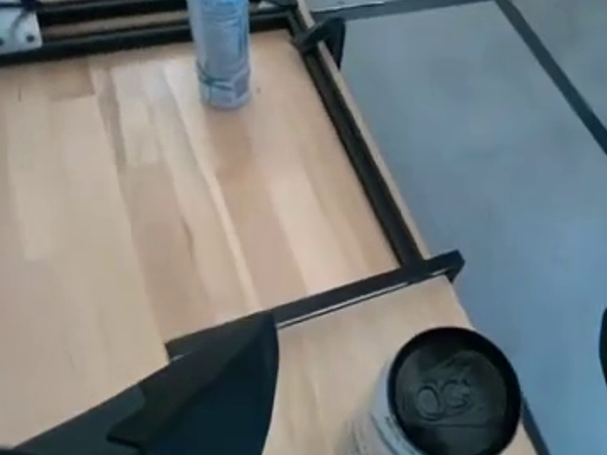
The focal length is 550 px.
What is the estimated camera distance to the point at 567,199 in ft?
5.40

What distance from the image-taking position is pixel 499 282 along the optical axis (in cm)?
148.0

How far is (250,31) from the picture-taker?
0.72 m

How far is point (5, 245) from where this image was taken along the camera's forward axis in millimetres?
557

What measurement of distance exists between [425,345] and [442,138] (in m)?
1.61

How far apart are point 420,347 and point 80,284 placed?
410 millimetres

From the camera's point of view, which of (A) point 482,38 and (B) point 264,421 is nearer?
(B) point 264,421

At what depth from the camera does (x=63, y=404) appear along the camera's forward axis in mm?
486

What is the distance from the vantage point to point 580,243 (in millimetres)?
1566

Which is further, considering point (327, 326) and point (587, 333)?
point (587, 333)

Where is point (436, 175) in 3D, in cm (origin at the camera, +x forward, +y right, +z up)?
(165.5, 40.6, 15.8)

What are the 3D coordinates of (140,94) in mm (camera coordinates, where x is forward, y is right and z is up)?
(661, -179, 149)

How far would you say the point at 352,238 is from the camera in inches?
22.92

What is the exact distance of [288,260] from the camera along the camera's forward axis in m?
0.56

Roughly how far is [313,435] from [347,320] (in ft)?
0.27

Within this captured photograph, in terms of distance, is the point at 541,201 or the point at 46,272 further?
the point at 541,201

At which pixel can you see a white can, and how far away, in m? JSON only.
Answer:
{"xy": [436, 406], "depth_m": 0.203}

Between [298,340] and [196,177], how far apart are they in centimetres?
28.9
